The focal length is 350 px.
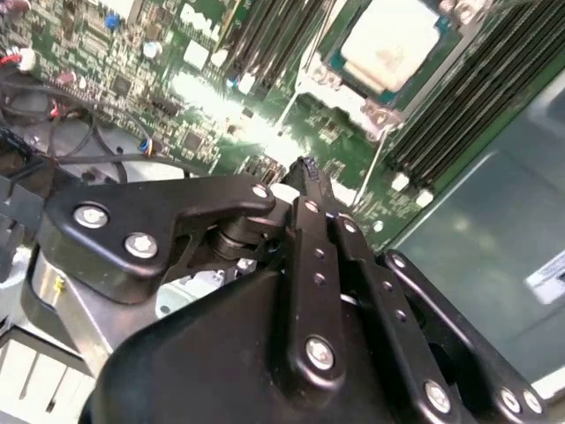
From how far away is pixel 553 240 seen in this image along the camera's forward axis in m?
0.15

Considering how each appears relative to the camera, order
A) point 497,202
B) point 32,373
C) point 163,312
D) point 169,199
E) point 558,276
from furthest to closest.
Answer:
point 32,373, point 163,312, point 497,202, point 558,276, point 169,199

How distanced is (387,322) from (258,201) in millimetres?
53

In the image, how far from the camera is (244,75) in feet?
0.68

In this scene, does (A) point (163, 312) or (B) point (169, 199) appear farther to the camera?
(A) point (163, 312)

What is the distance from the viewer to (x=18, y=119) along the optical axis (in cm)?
23.8

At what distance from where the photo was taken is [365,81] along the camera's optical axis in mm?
209

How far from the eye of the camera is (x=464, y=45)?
0.650 ft

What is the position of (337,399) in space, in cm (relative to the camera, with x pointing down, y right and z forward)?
(3.6, 1.1, 6.6)

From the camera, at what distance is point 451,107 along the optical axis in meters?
0.21

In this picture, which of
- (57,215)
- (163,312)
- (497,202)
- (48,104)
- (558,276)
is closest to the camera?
(57,215)

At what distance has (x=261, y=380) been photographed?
0.06 metres

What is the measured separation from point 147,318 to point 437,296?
9.1 cm

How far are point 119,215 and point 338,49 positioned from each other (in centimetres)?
17.2

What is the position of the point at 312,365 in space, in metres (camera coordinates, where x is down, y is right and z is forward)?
(0.027, 0.005, 0.061)

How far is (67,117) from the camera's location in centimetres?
24.5

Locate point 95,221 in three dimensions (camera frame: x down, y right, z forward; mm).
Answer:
(2, -38, 72)

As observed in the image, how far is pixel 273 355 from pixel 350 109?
0.592 ft

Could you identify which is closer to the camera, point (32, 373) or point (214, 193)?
point (214, 193)

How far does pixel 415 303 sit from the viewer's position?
0.11 metres

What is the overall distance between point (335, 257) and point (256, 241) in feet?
0.09

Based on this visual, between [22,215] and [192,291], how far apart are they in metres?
0.11
